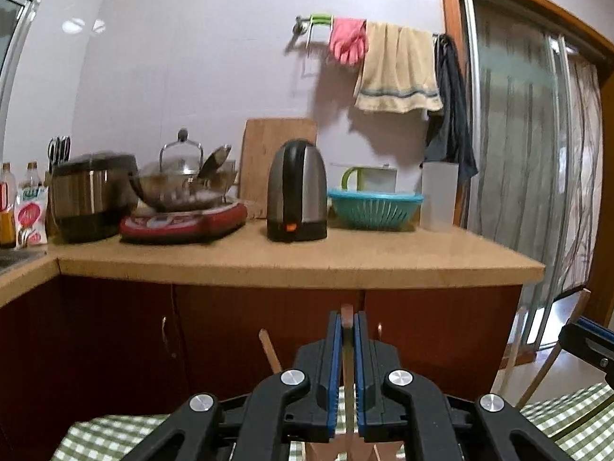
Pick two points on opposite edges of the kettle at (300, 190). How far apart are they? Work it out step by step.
Physical span ≈ 13.7 cm
Edge pixels: (267, 190), (326, 190)
Span in pixels = 326 − 267 = 59 px
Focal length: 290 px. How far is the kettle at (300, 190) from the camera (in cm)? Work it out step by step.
Distance from the camera = focal length × physical span ÷ span in pixels = 290 × 13.7 ÷ 59 = 67.3 cm
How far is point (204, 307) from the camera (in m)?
0.50
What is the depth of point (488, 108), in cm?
127.7
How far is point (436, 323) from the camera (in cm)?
56.4
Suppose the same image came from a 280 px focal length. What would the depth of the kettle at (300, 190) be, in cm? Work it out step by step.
Distance from the camera = focal length × physical span ÷ span in pixels = 280 × 13.7 ÷ 59 = 65.0 cm
